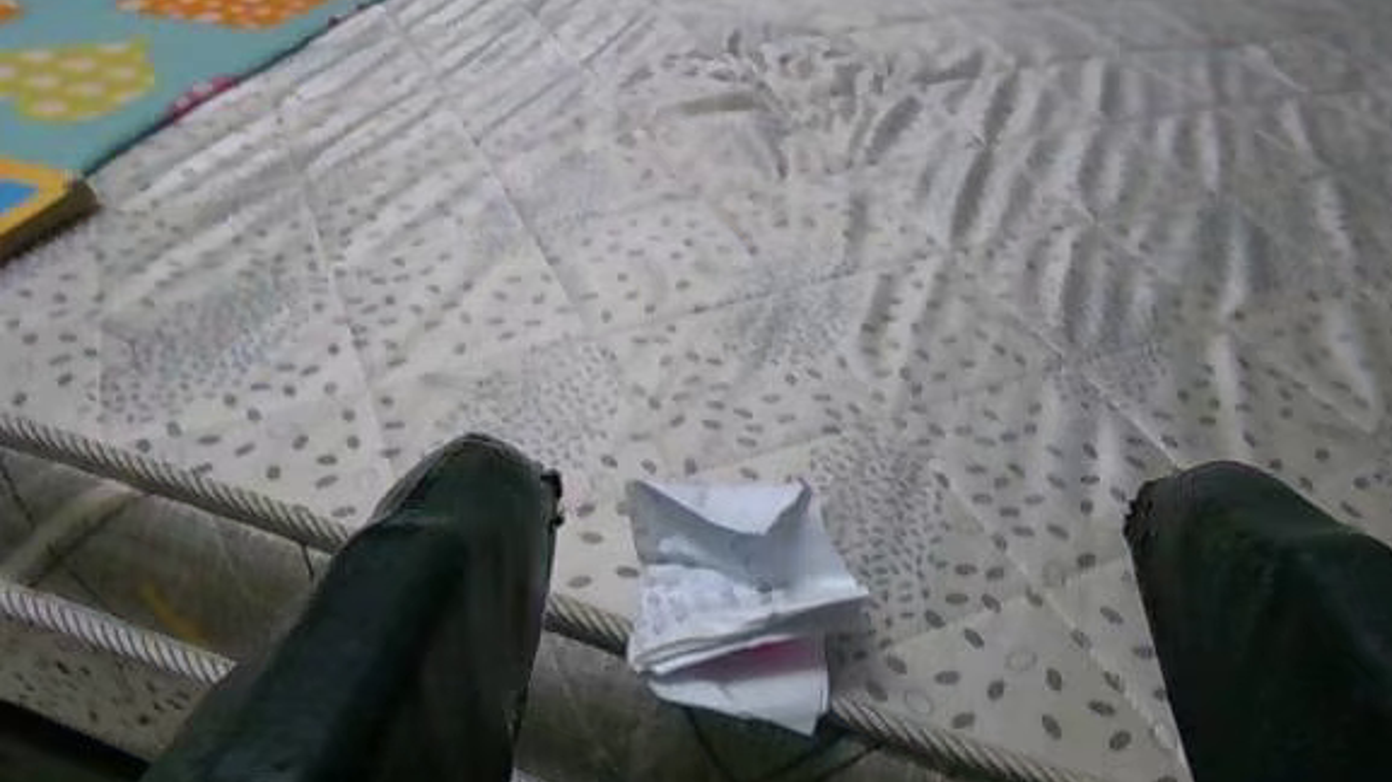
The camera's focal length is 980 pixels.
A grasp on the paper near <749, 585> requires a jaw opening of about 72 mm.
